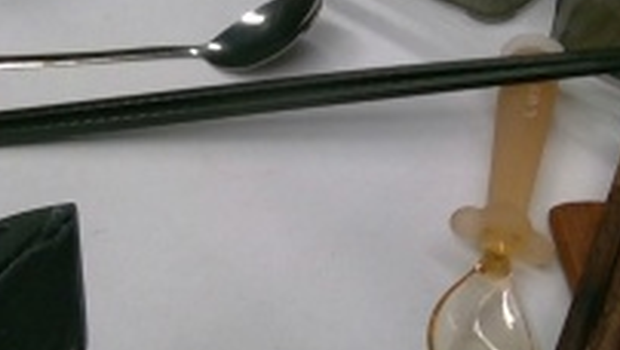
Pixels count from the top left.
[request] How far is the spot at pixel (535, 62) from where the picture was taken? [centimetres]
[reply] 19.8 cm
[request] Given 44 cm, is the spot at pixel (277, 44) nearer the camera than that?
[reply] Yes
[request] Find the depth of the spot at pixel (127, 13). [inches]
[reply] 11.4 in
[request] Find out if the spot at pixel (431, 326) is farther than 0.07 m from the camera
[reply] Yes
